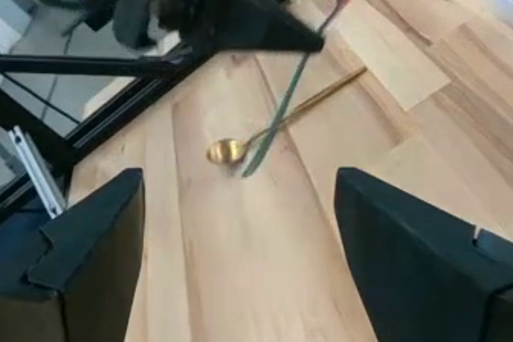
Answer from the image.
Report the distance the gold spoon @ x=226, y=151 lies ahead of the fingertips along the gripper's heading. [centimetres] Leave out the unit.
35.5

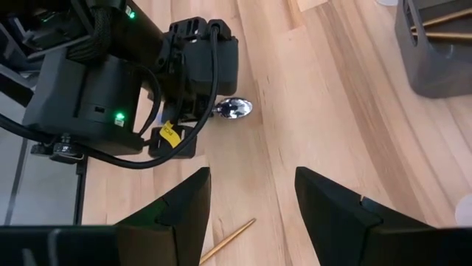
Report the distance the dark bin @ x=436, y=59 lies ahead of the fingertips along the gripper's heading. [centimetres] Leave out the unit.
12.8

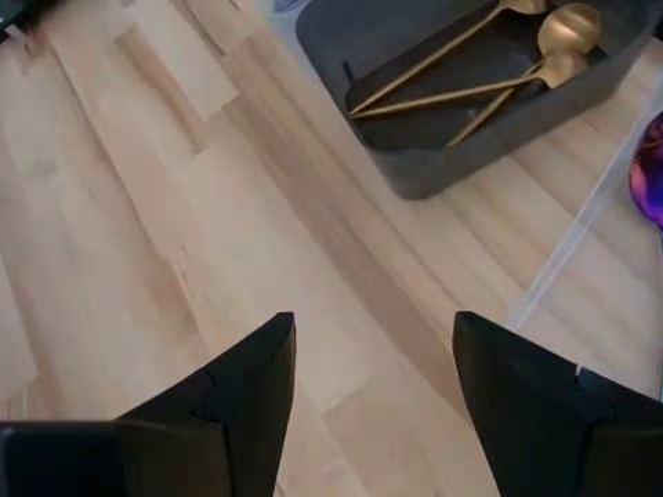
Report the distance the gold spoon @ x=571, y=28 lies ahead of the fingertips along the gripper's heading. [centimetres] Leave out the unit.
25.6

